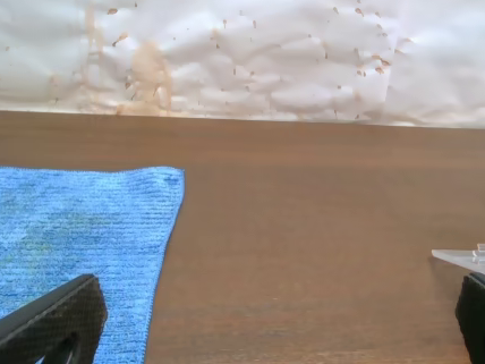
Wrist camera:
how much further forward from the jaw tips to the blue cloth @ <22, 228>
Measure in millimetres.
186 millimetres
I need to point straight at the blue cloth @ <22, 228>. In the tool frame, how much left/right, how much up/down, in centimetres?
24.2 centimetres left / 13.0 centimetres down
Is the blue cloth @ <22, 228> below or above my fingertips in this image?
above
